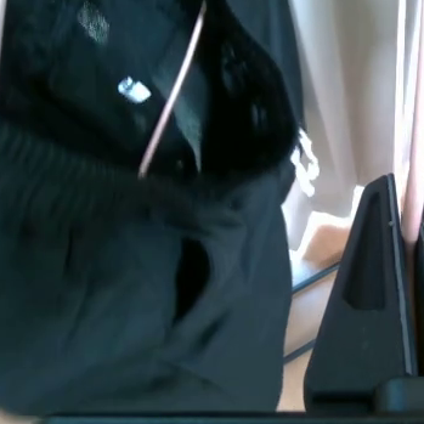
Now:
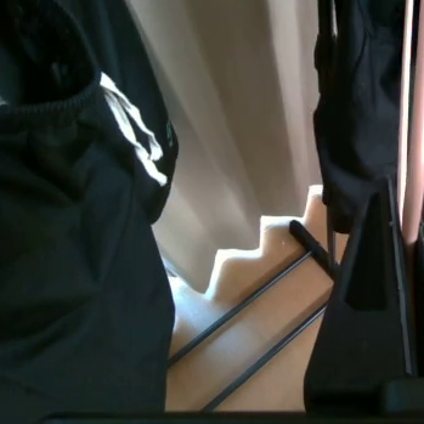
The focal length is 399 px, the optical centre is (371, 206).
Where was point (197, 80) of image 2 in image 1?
[330, 67]
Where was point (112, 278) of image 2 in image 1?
[256, 276]
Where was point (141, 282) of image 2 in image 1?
[273, 274]
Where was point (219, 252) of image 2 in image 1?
[312, 214]
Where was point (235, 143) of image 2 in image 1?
[348, 123]
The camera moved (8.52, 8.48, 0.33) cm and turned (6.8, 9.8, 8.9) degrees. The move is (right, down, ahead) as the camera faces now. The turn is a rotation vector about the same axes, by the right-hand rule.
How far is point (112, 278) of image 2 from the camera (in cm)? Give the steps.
Same point in image 1: (256, 276)
Lens distortion: small
With the camera's turn undone = (256, 276) rotated by (-6.8, -9.8, -8.9) degrees = (190, 357)
Parallax in y = 357 - 278 = 79 px
Pixels from centre = 357 - 206 = 151 px
Depth = (focal length * move down - pixels from centre * move ahead) / parallax = (399 * 8.48 - 151 * 0.33) / 79 = (3383.52 - 49.83) / 79 = 3333.69 / 79 = 42.2 cm
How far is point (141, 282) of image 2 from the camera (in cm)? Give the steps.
Same point in image 1: (273, 274)
Lens distortion: small
With the camera's turn undone = (273, 274) rotated by (-6.8, -9.8, -8.9) degrees = (209, 351)
Parallax in y = 351 - 282 = 69 px
Pixels from centre = 351 - 206 = 145 px
Depth = (focal length * move down - pixels from centre * move ahead) / parallax = (399 * 8.48 - 145 * 0.33) / 69 = (3383.52 - 47.85) / 69 = 3335.67 / 69 = 48.3 cm
